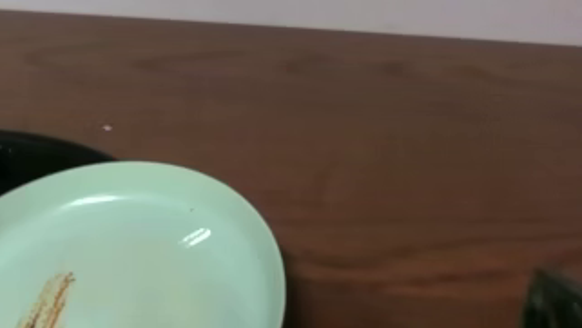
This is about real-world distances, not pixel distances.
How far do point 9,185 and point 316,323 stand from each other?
8.20 inches

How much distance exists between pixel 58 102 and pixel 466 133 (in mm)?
323

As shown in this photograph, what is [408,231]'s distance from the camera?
1.224 feet

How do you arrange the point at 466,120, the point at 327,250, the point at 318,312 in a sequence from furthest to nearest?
the point at 466,120, the point at 327,250, the point at 318,312

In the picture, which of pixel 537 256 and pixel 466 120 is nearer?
pixel 537 256

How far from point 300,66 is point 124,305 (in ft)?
1.040

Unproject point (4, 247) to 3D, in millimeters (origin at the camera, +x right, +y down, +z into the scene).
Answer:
(-153, 45, 304)

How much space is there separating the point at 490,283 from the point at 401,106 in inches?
7.55

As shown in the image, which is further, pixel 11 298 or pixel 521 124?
pixel 521 124

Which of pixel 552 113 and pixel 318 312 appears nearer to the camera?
pixel 318 312

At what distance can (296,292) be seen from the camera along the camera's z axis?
324 mm

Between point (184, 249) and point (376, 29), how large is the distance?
0.376 m

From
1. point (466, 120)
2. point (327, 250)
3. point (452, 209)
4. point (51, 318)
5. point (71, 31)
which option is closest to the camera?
point (51, 318)

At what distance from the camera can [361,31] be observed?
2.002 ft

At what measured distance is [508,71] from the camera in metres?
0.567

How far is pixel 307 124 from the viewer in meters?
0.462

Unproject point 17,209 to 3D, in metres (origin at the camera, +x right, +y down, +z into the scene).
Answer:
(-0.152, 0.026, 0.315)

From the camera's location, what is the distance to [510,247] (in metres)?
0.371

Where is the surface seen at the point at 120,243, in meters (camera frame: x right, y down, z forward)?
(-0.091, 0.043, 0.312)

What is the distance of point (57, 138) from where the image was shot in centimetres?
38.1

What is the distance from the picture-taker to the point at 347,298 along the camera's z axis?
32.5cm

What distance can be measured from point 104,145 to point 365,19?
0.311 metres

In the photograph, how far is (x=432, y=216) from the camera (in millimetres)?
387
